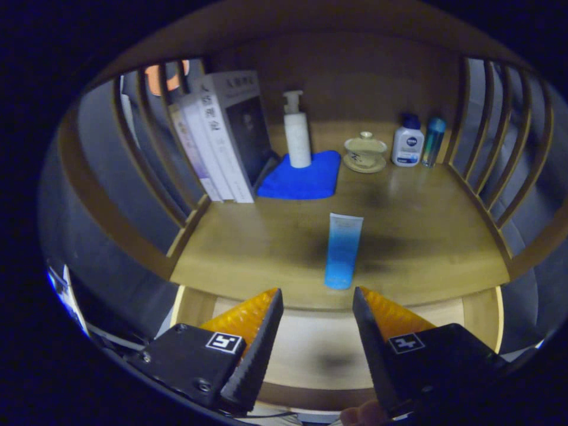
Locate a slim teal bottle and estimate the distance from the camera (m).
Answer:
[433,142], 0.286 m

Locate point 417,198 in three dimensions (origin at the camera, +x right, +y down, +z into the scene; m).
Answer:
(0.227, -0.030, 0.269)

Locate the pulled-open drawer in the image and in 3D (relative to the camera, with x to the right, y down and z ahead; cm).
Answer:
(317, 349), at (3.9, 25.9, 23.2)

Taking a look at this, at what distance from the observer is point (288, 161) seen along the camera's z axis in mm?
408

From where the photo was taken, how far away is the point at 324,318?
0.274 m

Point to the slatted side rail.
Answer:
(134,148)

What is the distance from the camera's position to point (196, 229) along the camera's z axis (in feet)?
1.065

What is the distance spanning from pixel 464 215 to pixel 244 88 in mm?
456

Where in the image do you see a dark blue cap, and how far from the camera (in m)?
(410, 122), 0.264 m

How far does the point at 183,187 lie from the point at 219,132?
0.129 meters

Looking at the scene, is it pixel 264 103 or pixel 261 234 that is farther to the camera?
pixel 264 103

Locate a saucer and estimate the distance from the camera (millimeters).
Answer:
(365, 168), 332 millimeters

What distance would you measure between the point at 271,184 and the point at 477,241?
1.209 feet

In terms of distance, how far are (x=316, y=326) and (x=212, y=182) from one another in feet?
1.123

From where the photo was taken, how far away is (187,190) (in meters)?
0.314

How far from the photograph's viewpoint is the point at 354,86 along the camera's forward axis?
26.5 centimetres

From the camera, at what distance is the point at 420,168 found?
0.332 metres

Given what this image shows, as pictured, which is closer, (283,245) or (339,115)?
(283,245)

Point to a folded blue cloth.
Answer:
(300, 177)

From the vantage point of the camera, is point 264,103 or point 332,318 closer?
point 332,318

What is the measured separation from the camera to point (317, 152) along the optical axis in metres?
0.405

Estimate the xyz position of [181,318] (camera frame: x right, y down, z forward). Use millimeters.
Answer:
(-179, 188, 225)

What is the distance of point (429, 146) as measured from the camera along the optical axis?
0.983 feet
